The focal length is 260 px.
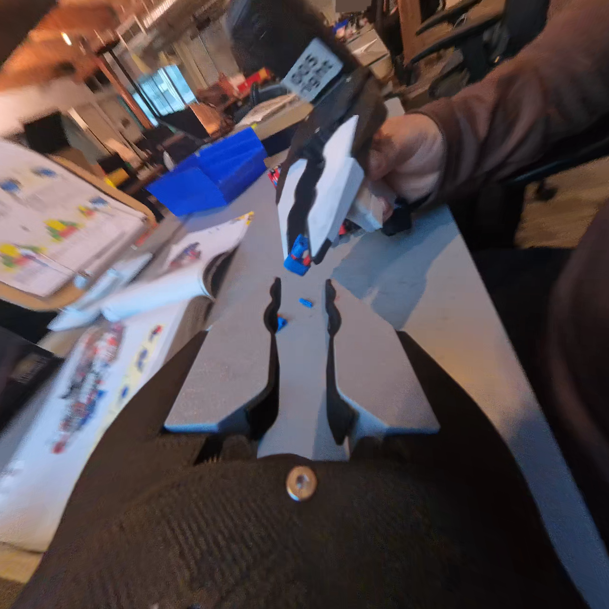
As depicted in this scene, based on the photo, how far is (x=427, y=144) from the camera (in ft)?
0.695

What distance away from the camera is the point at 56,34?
4.266 meters

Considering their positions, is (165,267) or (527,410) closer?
(527,410)

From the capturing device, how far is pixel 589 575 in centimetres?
9.6

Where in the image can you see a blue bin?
(214, 178)

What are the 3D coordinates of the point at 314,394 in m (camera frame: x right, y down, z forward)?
(0.008, 0.068, 0.194)

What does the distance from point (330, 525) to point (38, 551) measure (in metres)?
0.281

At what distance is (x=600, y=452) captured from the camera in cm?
13.0

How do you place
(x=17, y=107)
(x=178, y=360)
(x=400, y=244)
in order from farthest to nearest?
1. (x=17, y=107)
2. (x=400, y=244)
3. (x=178, y=360)

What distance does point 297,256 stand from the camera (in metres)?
0.150

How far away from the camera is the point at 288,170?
212 millimetres

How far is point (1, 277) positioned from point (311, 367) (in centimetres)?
49.3

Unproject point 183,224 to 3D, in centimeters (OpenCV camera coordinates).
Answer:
(-33.0, -21.9, 69.7)

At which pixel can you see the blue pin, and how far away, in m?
[304,301], 0.261 m

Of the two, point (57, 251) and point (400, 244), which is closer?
point (400, 244)

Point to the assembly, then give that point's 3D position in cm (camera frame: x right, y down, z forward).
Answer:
(294,263), at (-0.6, -2.4, 15.3)

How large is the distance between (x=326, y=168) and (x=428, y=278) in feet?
0.421

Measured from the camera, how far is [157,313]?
31.6 centimetres

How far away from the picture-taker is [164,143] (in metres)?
3.282

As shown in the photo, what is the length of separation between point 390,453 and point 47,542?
27.9 cm
